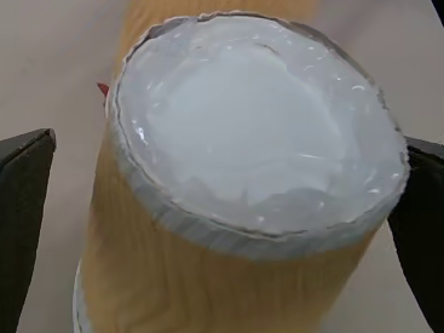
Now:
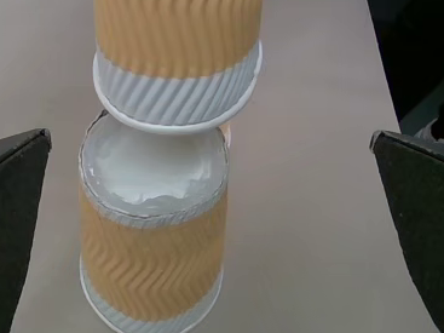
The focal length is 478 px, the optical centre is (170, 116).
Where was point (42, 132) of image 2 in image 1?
on the gripper
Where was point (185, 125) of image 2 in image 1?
moved
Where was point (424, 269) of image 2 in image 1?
on the gripper
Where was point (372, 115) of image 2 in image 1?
out of view
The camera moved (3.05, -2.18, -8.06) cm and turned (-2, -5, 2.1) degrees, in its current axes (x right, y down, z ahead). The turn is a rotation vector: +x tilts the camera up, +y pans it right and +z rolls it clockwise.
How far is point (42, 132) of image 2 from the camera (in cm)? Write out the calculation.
Match in image 1: it moves with the camera, so can't triangulate
Estimated depth ≈ 9.9 cm
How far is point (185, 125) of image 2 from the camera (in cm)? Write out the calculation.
Match in image 1: it moved, so can't triangulate
Estimated depth ≈ 12.6 cm
